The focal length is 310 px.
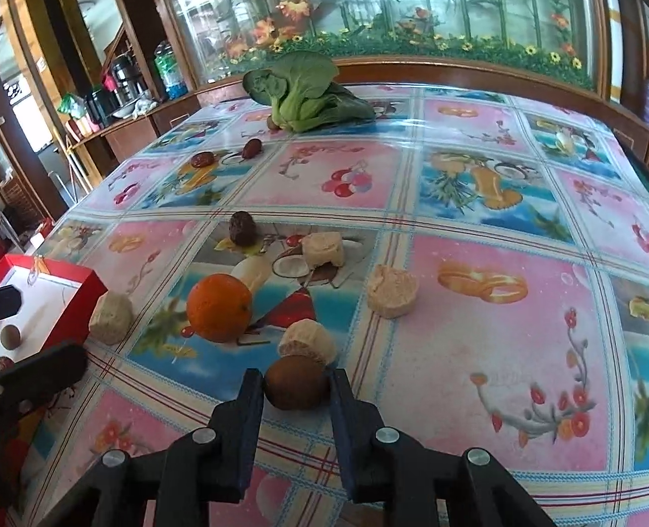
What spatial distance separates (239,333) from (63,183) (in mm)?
4073

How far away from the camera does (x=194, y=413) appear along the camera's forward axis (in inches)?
4.83

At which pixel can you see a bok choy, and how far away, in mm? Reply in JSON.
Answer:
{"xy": [303, 95], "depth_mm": 321}

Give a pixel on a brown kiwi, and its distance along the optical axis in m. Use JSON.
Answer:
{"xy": [295, 382], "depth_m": 0.109}

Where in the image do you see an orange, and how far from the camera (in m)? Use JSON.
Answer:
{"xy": [219, 307], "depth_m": 0.135}

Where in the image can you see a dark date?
(3, 362)

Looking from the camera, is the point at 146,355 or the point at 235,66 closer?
the point at 146,355

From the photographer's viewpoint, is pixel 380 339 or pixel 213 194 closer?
pixel 380 339

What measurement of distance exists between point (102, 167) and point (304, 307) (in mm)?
2217

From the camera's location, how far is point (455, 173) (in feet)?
0.781

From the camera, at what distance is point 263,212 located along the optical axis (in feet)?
0.763

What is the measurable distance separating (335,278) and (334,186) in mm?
101

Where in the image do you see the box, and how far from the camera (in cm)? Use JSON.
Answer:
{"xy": [70, 280], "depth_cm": 20.2}

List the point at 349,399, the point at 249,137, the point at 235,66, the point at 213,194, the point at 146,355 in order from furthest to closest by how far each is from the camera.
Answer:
the point at 235,66 > the point at 249,137 > the point at 213,194 > the point at 146,355 > the point at 349,399

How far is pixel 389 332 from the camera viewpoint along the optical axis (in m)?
0.142

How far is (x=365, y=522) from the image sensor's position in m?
0.082

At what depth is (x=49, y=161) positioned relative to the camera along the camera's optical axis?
8.755ft

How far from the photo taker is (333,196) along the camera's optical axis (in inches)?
9.15

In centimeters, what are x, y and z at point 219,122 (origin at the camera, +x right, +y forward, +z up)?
(-17.6, 47.1, 25.0)

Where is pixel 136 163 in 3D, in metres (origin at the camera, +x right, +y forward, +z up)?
(-0.293, 0.404, 0.170)

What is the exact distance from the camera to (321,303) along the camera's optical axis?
160 millimetres

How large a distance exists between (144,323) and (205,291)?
7.1 cm
